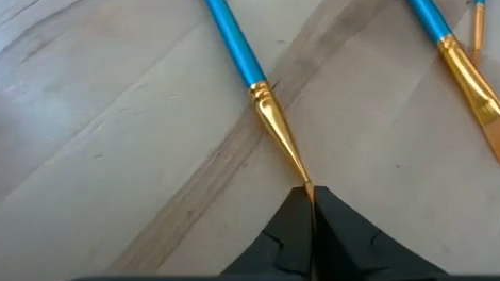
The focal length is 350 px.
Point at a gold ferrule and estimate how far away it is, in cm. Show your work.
Location: (486, 105)
Endpoints: (446, 36), (494, 119)
Size in the image = √((494 − 446)² + (119 − 36)²) = 96 px
Physical size ≈ 3.1 cm
Depth = focal length × physical size / size in the image = 350 × 3.1 / 96 = 11.3 cm
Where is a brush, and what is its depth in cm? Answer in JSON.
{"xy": [478, 5], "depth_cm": 12.5}
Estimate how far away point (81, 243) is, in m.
0.090
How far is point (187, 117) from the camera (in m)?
0.106
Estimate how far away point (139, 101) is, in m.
0.107
